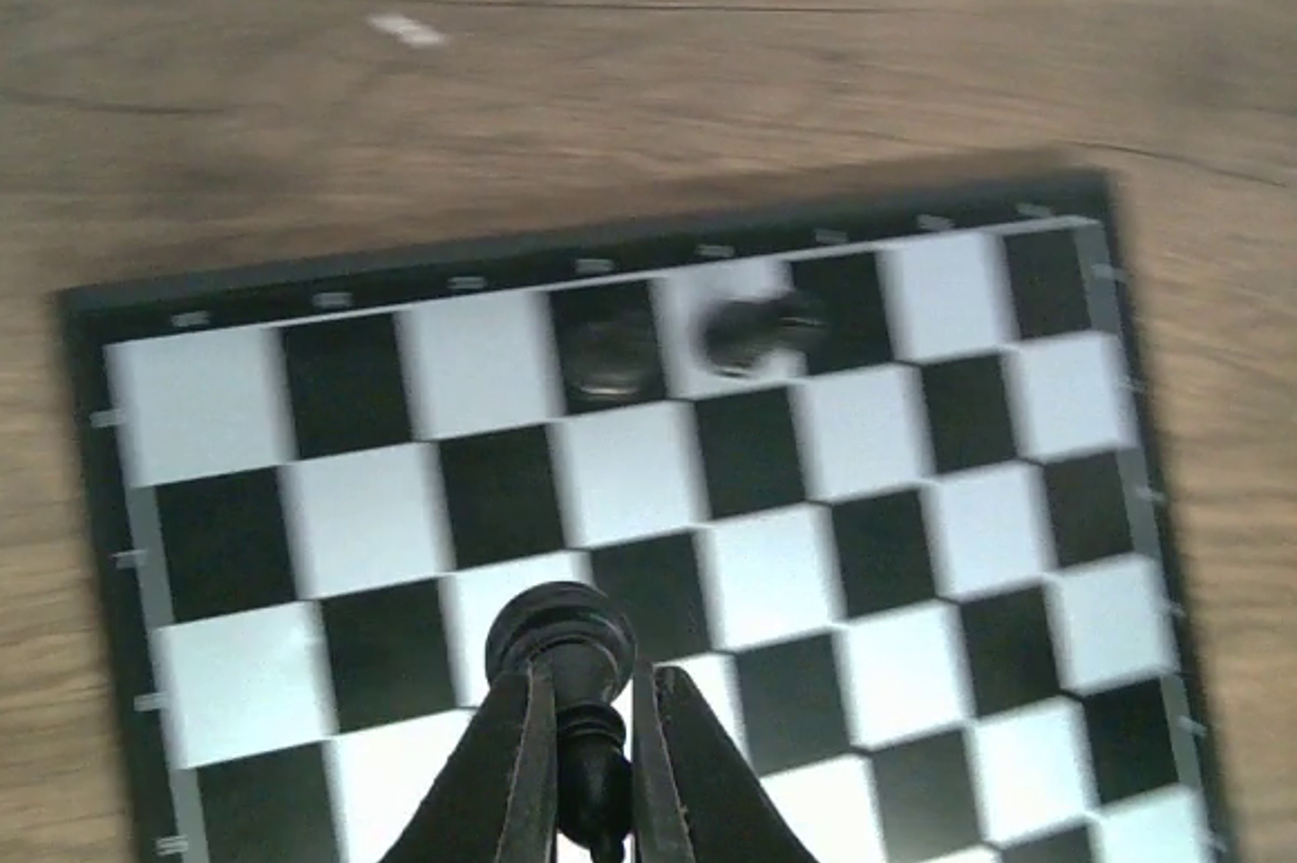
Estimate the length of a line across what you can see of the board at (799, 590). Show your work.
Real span ≈ 27.4 cm
Opposite edges: (113, 677), (1172, 543)
Span in pixels = √((1172 - 113)² + (677 - 543)²) = 1067 px
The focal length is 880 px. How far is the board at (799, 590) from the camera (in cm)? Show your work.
Distance from the camera = focal length × real span / span in pixels = 880 × 27.4 / 1067 = 22.6 cm
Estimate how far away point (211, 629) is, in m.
0.20
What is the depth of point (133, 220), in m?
0.21
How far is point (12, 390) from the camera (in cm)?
20.5
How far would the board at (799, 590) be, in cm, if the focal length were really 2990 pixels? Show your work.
Distance from the camera = focal length × real span / span in pixels = 2990 × 27.4 / 1067 = 76.8 cm
